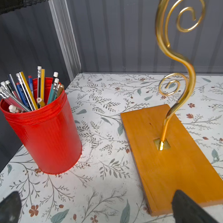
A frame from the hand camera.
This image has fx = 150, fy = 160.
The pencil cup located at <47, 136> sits 25 centimetres from the camera.
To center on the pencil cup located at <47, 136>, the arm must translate left.
